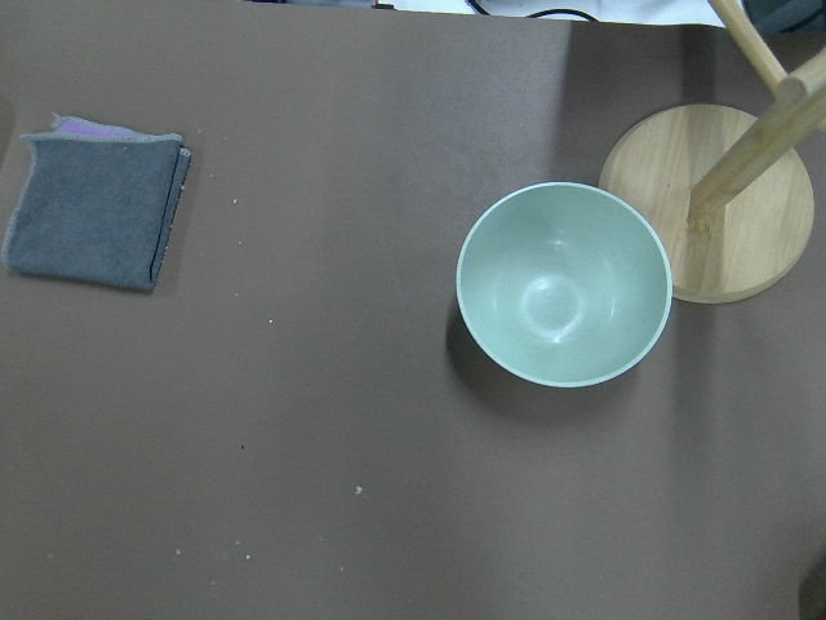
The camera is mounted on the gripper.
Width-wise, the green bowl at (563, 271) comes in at 13 centimeters.
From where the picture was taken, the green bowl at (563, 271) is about 43 centimeters away.
